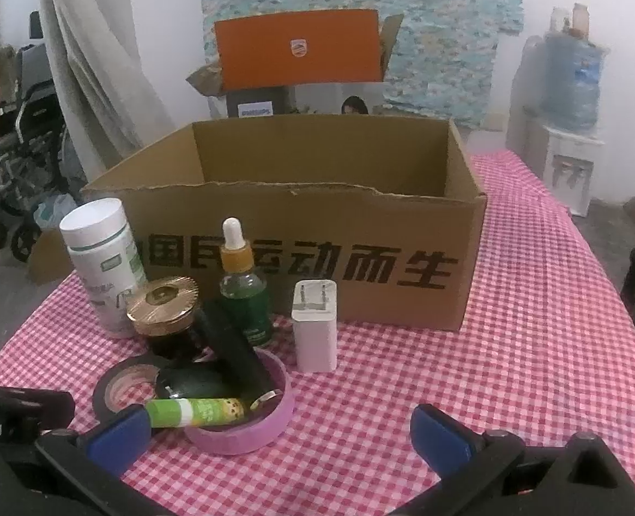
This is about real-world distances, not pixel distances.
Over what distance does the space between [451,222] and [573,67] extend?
5.054ft

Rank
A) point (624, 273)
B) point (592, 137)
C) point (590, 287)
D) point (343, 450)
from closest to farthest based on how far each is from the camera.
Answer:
point (343, 450), point (590, 287), point (624, 273), point (592, 137)

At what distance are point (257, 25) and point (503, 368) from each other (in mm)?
1035

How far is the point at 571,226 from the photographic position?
0.427 m

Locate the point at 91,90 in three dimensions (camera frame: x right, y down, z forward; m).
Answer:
(-0.741, -0.597, 1.143)

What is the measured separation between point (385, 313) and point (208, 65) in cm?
100.7

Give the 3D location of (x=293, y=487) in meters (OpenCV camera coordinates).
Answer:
(-0.011, 0.124, 0.196)

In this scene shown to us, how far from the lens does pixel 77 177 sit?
4.907 ft

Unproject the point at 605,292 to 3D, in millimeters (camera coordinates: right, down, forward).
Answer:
(285, 22, 326)

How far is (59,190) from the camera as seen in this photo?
1.511 m

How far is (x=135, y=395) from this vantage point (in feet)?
0.825

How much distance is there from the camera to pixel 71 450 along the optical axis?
0.068 m

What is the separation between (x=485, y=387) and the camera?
0.820 ft

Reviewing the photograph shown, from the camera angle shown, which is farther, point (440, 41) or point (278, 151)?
point (440, 41)

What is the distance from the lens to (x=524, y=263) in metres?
0.373

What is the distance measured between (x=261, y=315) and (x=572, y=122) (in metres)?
1.648

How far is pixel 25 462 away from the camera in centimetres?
6.0

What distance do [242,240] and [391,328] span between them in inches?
5.19

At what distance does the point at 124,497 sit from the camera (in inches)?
2.19

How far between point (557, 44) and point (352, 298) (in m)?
1.615

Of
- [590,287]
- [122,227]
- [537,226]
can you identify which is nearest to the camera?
[122,227]

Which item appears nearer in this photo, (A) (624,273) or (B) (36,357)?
(B) (36,357)
